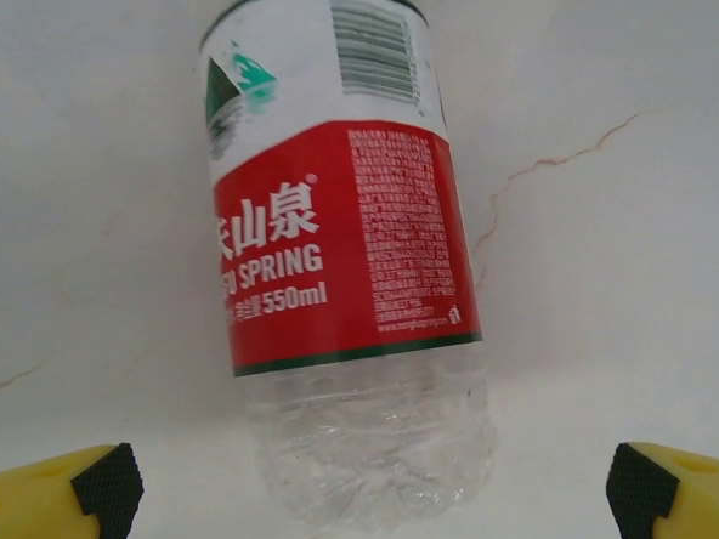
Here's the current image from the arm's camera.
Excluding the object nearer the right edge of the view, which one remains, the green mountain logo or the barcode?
The green mountain logo.

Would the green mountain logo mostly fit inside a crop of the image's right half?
No.

